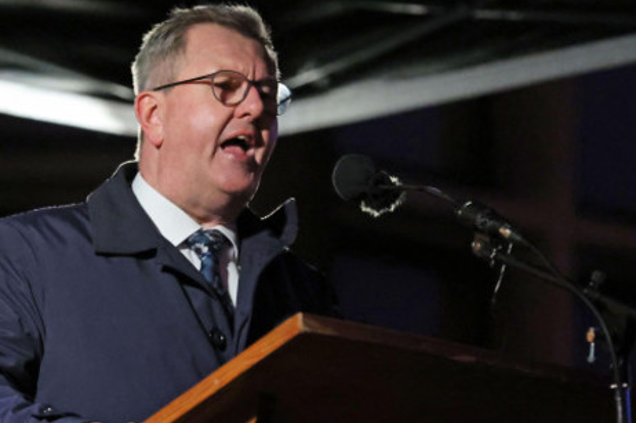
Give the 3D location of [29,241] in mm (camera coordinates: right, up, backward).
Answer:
(-562, -59, -5482)

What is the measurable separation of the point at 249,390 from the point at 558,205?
7.56m

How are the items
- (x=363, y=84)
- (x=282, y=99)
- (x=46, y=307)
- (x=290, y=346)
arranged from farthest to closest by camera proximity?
1. (x=363, y=84)
2. (x=282, y=99)
3. (x=46, y=307)
4. (x=290, y=346)

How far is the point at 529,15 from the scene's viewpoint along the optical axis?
32.6 ft

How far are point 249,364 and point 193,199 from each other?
87.7 inches

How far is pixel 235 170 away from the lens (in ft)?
19.3

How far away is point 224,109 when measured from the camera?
595 cm

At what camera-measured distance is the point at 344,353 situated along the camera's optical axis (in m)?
3.72

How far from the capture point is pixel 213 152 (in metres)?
5.94

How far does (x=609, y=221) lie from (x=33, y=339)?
6.54m

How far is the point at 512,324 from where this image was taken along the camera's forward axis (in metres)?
11.3

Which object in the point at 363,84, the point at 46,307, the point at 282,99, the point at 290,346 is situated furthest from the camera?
the point at 363,84

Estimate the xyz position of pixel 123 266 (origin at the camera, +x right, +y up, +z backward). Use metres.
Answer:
(-0.38, -0.11, -5.49)

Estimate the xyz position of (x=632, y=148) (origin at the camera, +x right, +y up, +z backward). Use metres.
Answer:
(1.29, 0.26, -11.59)

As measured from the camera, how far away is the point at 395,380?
3928mm

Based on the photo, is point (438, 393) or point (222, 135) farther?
point (222, 135)

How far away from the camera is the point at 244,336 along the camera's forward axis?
213 inches

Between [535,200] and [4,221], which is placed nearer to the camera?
[4,221]

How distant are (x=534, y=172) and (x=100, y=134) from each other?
73.7 inches

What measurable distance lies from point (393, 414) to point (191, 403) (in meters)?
0.46

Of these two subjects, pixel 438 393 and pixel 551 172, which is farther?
pixel 551 172

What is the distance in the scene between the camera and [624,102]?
11.4 metres

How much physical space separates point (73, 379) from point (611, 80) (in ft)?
21.2
